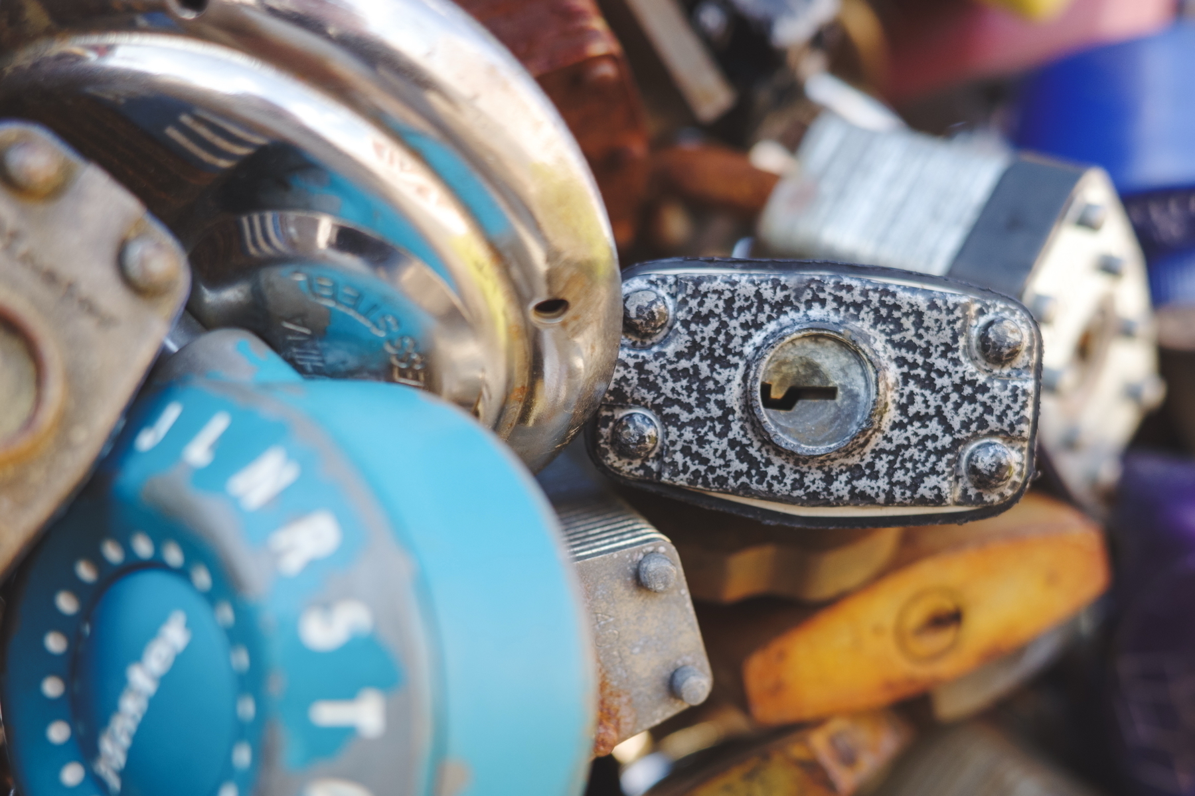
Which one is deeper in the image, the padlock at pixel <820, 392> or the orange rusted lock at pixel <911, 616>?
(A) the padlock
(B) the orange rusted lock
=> B
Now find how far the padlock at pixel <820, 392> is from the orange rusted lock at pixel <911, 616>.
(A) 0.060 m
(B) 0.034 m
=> B
